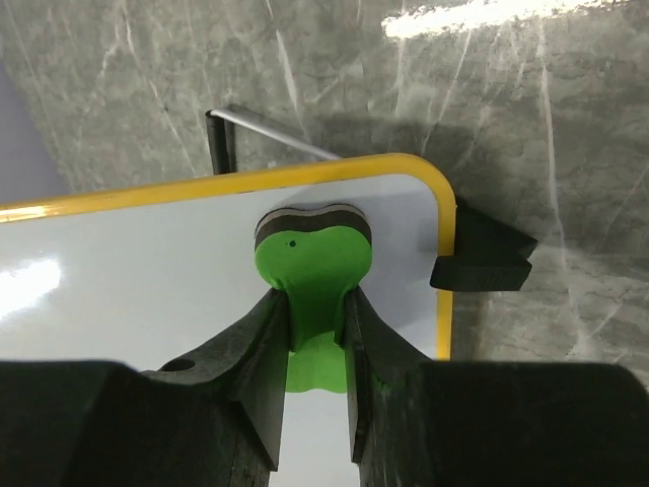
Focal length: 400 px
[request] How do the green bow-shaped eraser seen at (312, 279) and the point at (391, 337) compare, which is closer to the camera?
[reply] The point at (391, 337)
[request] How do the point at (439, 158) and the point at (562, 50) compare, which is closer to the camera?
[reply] The point at (562, 50)
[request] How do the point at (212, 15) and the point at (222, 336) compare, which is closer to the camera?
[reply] The point at (222, 336)
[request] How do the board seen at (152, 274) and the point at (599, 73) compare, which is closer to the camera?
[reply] The point at (599, 73)
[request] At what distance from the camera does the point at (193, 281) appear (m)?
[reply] 0.150m
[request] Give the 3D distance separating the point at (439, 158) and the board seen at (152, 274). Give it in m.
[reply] 0.118m
